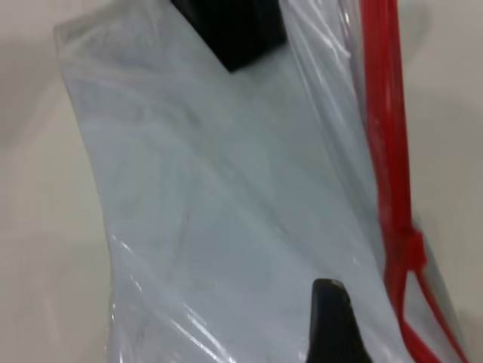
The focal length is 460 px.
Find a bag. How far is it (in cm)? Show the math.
Position in the image: (240, 179)
Opposite edges: (103, 212), (406, 162)
Span in pixels = sqrt((406 - 103)**2 + (212 - 162)**2) = 307 px
Actual span ~ 20.4 cm
Distance from the camera = focal length * actual span / span in pixels = 460 * 20.4 / 307 = 30.6 cm
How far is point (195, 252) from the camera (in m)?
0.296
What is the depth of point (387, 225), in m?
0.268
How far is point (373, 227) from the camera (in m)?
0.271
